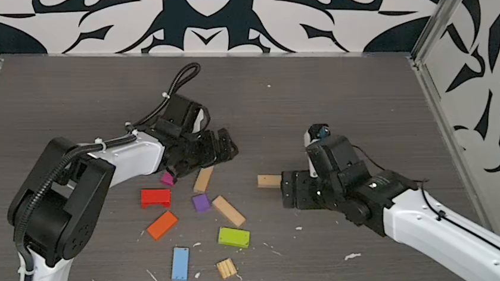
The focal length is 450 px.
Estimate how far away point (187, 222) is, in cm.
93.4
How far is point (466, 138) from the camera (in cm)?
109.2
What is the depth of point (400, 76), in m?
1.24
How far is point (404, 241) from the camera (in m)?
0.58
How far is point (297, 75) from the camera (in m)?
1.26
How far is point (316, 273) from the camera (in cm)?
86.8
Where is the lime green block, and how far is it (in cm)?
(229, 236), 90.0 cm
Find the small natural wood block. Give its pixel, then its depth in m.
(227, 268), 0.860 m
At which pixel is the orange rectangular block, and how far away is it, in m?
(167, 220), 0.922 m
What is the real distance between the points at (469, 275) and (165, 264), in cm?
52.8
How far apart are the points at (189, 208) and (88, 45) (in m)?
0.57
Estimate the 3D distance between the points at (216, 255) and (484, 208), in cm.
61.8
